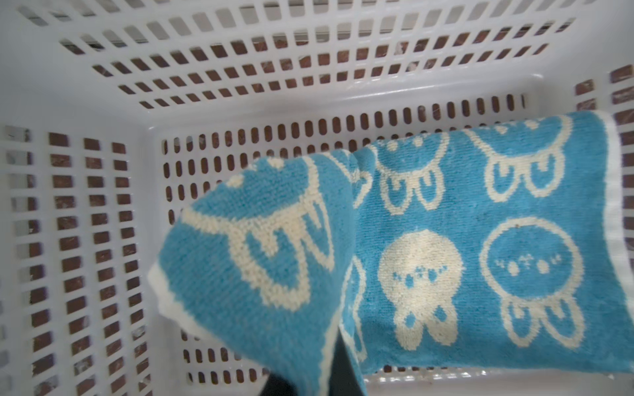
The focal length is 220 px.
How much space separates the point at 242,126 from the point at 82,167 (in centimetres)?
9.3

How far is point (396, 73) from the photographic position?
0.450 ft

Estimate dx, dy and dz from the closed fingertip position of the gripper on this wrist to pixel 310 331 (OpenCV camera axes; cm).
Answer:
(-0.1, -1.4, -2.9)

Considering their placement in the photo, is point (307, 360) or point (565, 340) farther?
point (565, 340)

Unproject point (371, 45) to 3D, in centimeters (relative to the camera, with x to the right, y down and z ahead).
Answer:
(3.0, -7.5, 11.7)

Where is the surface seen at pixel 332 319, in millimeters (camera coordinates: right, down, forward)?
(5, 37, 72)

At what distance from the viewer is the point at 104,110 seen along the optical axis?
0.437 ft

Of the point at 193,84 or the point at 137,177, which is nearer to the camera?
the point at 193,84

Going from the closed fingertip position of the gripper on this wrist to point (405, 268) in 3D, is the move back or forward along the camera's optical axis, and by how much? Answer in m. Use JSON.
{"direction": "forward", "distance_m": 0.036}

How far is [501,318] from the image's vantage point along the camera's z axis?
0.124 meters

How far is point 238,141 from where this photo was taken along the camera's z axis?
0.510ft

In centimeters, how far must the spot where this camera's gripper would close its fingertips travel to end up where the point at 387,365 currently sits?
7.9

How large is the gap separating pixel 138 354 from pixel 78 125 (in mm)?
138

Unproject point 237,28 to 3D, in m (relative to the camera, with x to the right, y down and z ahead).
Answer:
(-0.036, -0.073, 0.104)

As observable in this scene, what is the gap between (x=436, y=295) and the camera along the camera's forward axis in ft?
0.424

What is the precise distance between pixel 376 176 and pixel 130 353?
186mm

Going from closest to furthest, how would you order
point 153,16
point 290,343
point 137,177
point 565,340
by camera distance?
point 290,343 < point 153,16 < point 565,340 < point 137,177

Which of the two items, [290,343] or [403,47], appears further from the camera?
[403,47]

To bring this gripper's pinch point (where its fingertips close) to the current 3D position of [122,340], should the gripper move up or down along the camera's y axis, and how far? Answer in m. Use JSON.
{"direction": "down", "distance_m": 0.033}

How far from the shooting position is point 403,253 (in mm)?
130

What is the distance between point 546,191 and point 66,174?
0.867 ft

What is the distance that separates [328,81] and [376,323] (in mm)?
142

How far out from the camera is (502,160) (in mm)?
124

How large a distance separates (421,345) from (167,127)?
21.1 cm

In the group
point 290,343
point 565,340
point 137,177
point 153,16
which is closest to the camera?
point 290,343

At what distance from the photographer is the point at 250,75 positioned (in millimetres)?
131

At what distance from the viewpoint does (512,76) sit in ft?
0.461
